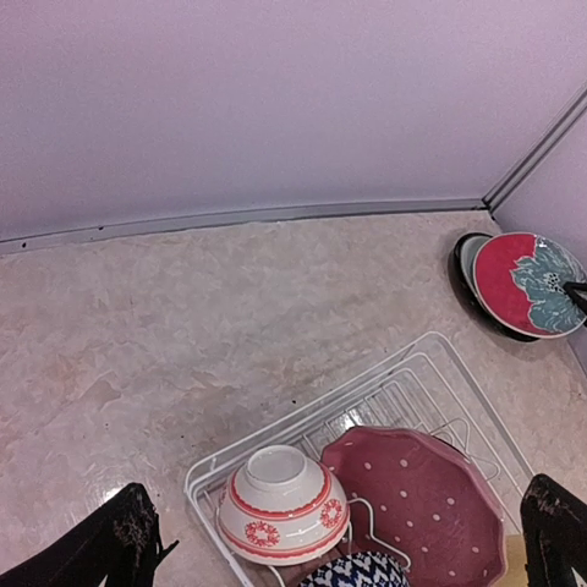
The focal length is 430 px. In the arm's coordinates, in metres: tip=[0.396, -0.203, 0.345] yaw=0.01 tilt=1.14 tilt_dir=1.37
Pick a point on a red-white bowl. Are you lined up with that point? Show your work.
Red-white bowl: pixel (283, 514)
Going straight down, the gripper lands at: (192, 547)
Offset right in the picture ~ 0.053 m
Offset up in the picture ~ 0.027 m
Picture right, in the arm's axes = (cos(yaw), sin(yaw)) = (cos(0.01), sin(0.01)) = (1.000, 0.010)
Picture up, in the arm's axes = (-sin(yaw), cos(yaw)) = (-0.010, 1.000)
Move = offset right * picture right + offset up * picture up = 0.053 * (1.000, 0.010) + 0.027 * (-0.010, 1.000) = (0.053, 0.028) m
Target = tip + move = (0.396, -0.203) + (0.053, 0.028) = (0.449, -0.175) m
Length of the move = sqrt(0.053**2 + 0.028**2) = 0.060 m
Lined up (within 0.02 m)? 0.060 >= 0.02, so no
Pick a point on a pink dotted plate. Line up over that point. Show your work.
Pink dotted plate: pixel (437, 508)
Going straight down, the gripper lands at: (192, 547)
Offset right in the picture ~ 0.164 m
Offset up in the picture ~ 0.029 m
Picture right, in the arm's axes = (cos(yaw), sin(yaw)) = (cos(0.01), sin(0.01)) = (1.000, 0.010)
Picture up, in the arm's axes = (-sin(yaw), cos(yaw)) = (-0.010, 1.000)
Move = offset right * picture right + offset up * picture up = 0.164 * (1.000, 0.010) + 0.029 * (-0.010, 1.000) = (0.164, 0.031) m
Target = tip + move = (0.396, -0.203) + (0.164, 0.031) = (0.560, -0.172) m
Length of the move = sqrt(0.164**2 + 0.031**2) = 0.167 m
Lined up before the move (within 0.02 m)? 0.167 >= 0.02, so no
